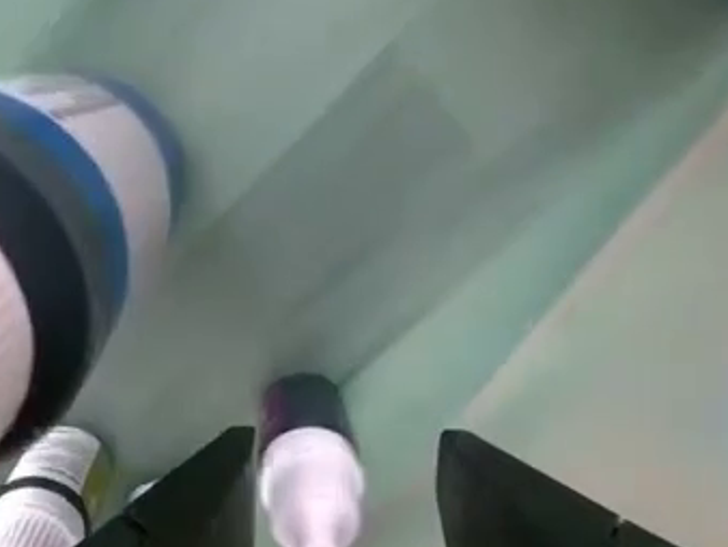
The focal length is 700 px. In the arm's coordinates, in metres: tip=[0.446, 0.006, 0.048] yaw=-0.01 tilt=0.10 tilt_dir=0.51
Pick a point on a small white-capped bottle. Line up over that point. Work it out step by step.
Small white-capped bottle: pixel (313, 470)
Going straight down, the gripper lands at: (347, 429)
Error right in the image ≈ -0.007 m
Error up in the image ≈ -0.003 m
Image right, in the arm's axes = (cos(yaw), sin(yaw)) = (cos(-0.01), sin(-0.01)) = (1.000, -0.010)
Image up, in the arm's axes = (-sin(yaw), cos(yaw)) = (0.010, 1.000)
Move = error right × image right + error up × image up = -0.007 × (1.000, -0.010) + (-0.003) × (0.010, 1.000) = (-0.007, -0.003) m
New position = tip + move = (0.446, 0.006) + (-0.007, -0.003) = (0.439, 0.003) m
Length of the move = √((-0.007)² + (-0.003)²) = 0.008 m
Lined up already (within 0.02 m)? 0.008 < 0.02, so yes
